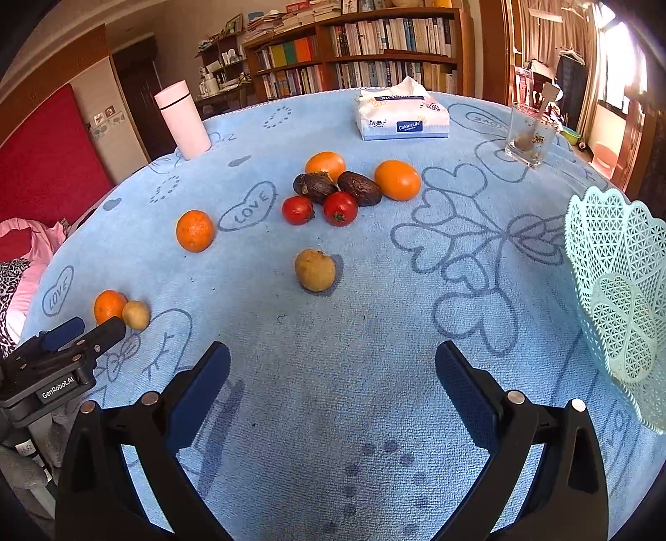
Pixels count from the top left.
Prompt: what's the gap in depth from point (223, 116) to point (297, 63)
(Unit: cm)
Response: 79.5 cm farther.

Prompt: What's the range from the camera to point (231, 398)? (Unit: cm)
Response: It's about 13.4 cm away.

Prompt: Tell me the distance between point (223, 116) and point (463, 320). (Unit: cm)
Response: 59.2 cm

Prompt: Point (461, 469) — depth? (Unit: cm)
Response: The camera is 8.8 cm from point (461, 469).

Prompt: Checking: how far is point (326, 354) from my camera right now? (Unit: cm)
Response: The camera is 14.6 cm from point (326, 354).

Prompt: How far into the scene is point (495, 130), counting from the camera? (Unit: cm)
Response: 30.3 cm, roughly.

